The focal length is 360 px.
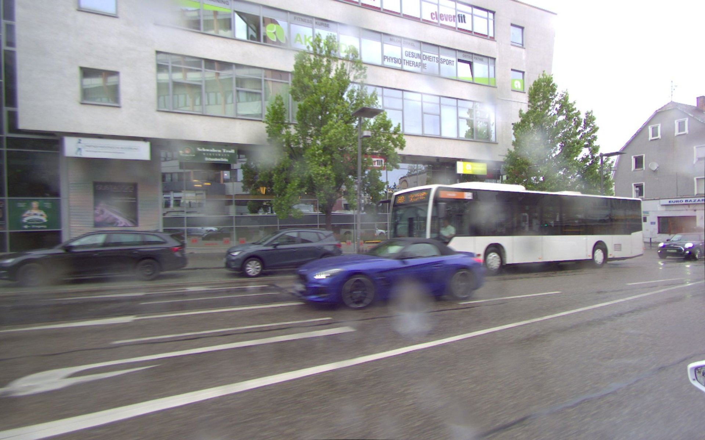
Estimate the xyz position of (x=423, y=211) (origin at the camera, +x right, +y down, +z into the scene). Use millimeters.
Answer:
(2251, -367, 11995)

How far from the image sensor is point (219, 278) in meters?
10.9

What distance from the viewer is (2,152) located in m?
17.2

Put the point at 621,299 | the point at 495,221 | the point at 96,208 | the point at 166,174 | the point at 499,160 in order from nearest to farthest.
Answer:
the point at 621,299 → the point at 495,221 → the point at 96,208 → the point at 166,174 → the point at 499,160

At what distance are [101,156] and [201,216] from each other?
5.66 metres

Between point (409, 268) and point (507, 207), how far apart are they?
9189 mm

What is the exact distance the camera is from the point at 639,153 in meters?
38.2

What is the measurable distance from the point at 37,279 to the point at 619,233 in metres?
20.6

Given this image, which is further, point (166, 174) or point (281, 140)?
point (166, 174)

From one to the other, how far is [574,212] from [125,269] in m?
18.0

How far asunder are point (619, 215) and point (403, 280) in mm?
14573

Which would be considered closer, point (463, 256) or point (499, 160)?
point (463, 256)

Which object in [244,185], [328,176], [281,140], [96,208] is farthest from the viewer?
[244,185]

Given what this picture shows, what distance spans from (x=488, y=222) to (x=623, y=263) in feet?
23.6

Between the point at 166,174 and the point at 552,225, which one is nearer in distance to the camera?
the point at 552,225

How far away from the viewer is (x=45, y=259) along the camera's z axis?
386 inches

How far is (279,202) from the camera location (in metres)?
19.1

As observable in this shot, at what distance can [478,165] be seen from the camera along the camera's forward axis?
2812 cm

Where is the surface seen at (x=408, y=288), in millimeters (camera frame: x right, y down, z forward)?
(1065, 1258, 7184)

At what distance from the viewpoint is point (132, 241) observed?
10687 mm

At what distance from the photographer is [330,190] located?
17.1m

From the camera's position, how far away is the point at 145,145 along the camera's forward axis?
18521 mm

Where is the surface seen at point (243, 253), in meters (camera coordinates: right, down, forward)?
(-3.57, 0.94, 11.55)
